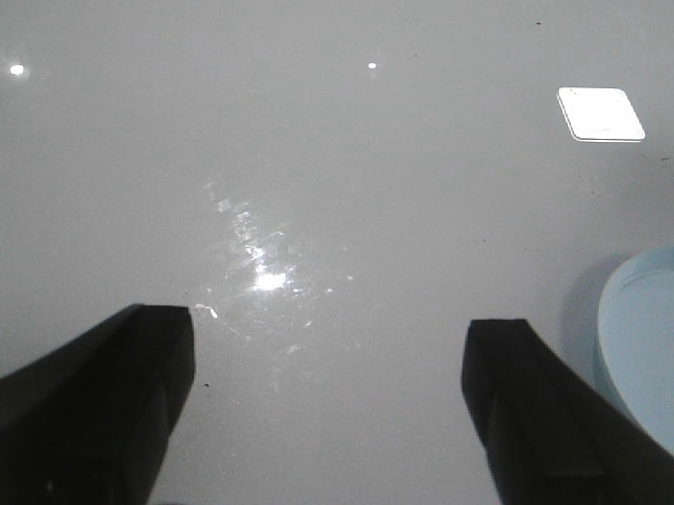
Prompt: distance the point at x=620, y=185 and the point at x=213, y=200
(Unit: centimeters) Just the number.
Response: 35.3

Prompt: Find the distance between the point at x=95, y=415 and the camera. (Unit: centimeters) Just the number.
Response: 7.5

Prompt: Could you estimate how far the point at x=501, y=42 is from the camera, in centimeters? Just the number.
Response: 57.2

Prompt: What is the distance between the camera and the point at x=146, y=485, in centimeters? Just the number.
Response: 8.1

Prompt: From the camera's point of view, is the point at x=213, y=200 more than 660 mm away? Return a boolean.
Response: false

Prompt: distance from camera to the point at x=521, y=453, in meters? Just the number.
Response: 0.078

